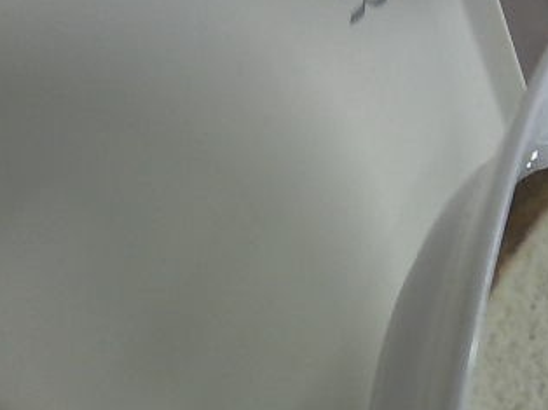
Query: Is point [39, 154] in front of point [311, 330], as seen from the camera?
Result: yep
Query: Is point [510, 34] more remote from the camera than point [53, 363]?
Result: yep
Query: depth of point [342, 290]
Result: The depth is 26.8 cm.
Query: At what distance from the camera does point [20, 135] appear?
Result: The camera is 18.1 cm from point [20, 135].
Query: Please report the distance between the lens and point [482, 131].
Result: Estimated at 34.4 cm.
